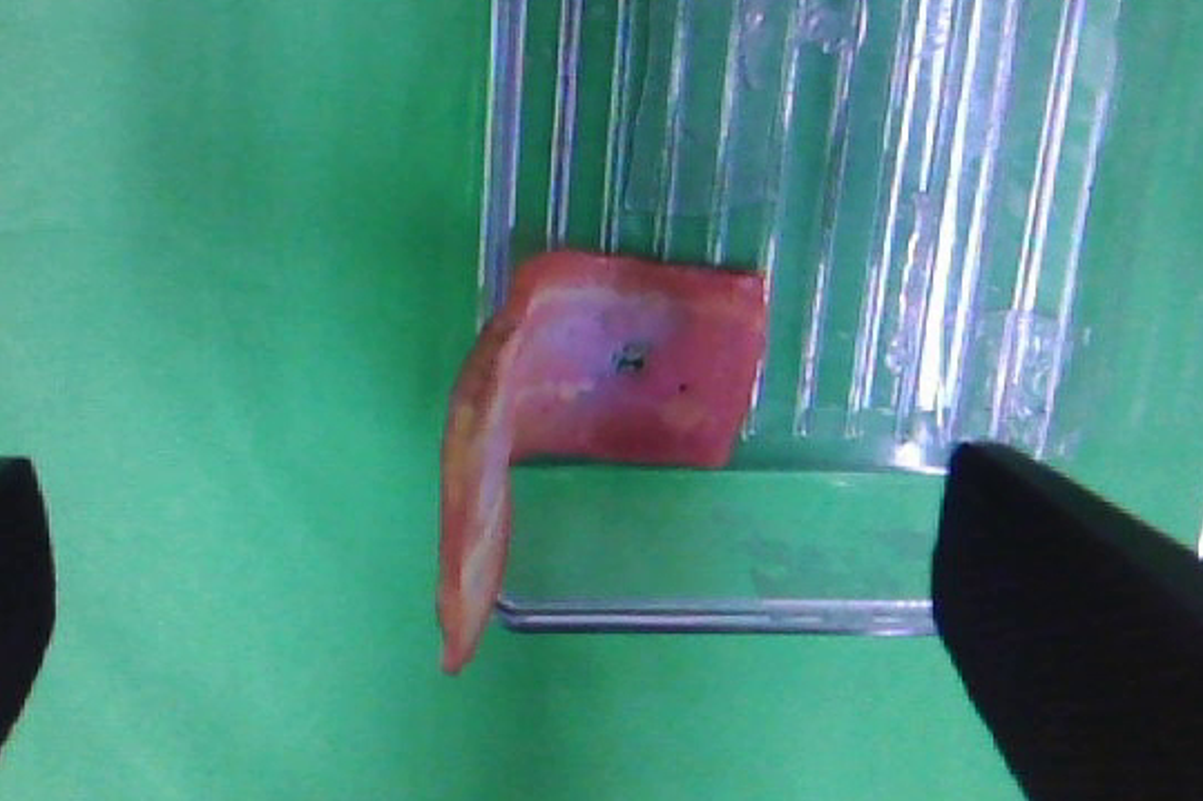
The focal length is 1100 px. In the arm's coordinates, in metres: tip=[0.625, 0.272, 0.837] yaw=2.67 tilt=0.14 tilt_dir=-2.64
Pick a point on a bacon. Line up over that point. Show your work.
Bacon: pixel (621, 362)
Going straight down, the gripper lands at: (477, 445)
Error right in the image ≈ 0.037 m
Error up in the image ≈ -0.019 m (as if seen from straight overhead; perspective puts the point's pixel above the landing spot)
Image right, in the arm's axes = (cos(yaw), sin(yaw)) = (cos(2.67), sin(2.67)) = (-0.891, 0.454)
Image up, in the arm's axes = (-sin(yaw), cos(yaw)) = (-0.454, -0.891)
Move = error right × image right + error up × image up = 0.037 × (-0.891, 0.454) + (-0.019) × (-0.454, -0.891) = (-0.024, 0.034) m
Target = tip + move = (0.625, 0.272) + (-0.024, 0.034) = (0.601, 0.306) m
Distance to move = √((-0.024)² + 0.034²) = 0.042 m
Lined up before the move (within 0.02 m)? 0.042 ≥ 0.02, so no
